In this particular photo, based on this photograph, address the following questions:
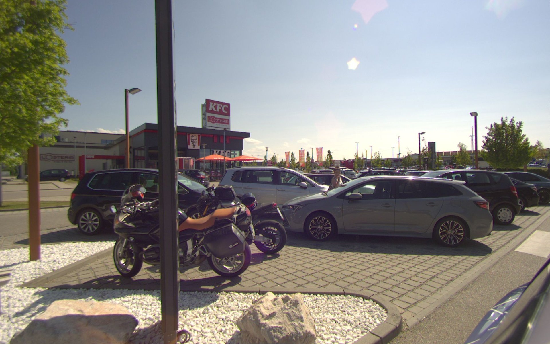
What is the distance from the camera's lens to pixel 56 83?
3172mm

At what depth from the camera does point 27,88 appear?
3.03m

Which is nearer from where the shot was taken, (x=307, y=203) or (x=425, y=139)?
(x=307, y=203)

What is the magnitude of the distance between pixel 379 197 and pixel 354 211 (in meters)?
1.60

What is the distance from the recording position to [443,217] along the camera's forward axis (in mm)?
5915

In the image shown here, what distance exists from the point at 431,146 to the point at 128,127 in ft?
164

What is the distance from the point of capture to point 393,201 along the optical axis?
6.06 meters

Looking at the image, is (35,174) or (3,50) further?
(35,174)

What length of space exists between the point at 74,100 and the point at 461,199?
6.90 metres

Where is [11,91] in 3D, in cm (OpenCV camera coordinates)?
(-276, -79, 303)

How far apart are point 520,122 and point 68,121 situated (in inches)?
1067

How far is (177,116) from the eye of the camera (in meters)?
2.46

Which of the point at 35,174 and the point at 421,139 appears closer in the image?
the point at 35,174

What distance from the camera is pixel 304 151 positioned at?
7066 centimetres

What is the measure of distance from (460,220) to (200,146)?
35684mm

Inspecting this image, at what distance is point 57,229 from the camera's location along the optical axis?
7633mm

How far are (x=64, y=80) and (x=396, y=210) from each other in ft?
19.7

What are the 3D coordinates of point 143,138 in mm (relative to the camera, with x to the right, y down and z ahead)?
(-15231, -3543, 33997)

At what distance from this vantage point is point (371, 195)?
298 inches

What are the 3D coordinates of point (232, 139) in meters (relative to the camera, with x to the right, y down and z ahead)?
(-5.80, -4.22, 42.01)

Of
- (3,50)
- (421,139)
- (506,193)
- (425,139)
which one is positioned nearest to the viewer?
(3,50)

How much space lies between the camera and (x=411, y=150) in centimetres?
7591

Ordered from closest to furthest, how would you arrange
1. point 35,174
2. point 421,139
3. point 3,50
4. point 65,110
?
point 3,50, point 65,110, point 35,174, point 421,139
